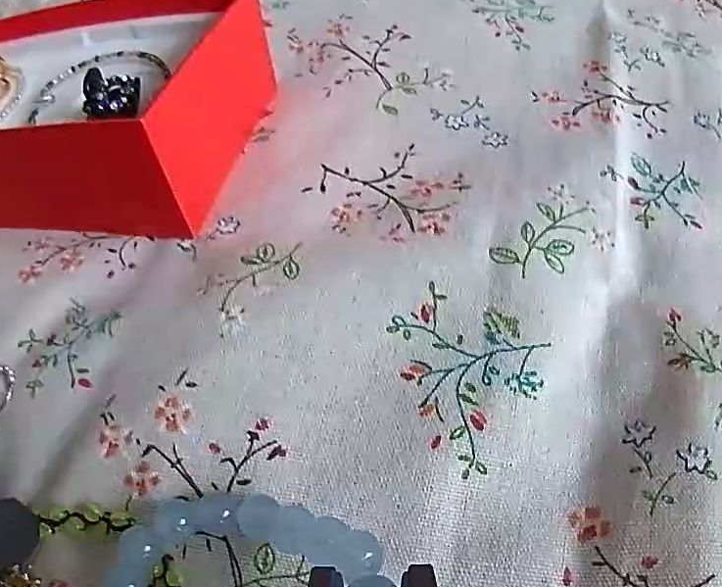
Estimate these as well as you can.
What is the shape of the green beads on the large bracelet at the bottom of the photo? The beads on that bracelet are pale blue rather than green, and they are rounded.
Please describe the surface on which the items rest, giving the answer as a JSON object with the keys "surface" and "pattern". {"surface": "light-coloured fabric", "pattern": "floral sprigs"}
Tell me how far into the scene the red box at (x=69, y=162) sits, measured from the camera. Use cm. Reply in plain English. Relative to the camera, the red box at (x=69, y=162) sits at a depth of 18.9cm.
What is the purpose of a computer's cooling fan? A cooling fan moves air through the computer to carry heat away from its components.
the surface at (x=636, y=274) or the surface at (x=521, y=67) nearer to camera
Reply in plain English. Between the surface at (x=636, y=274) and the surface at (x=521, y=67), the one more in the foreground is the surface at (x=636, y=274).
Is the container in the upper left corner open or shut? The container is open, and some of its contents are visible.
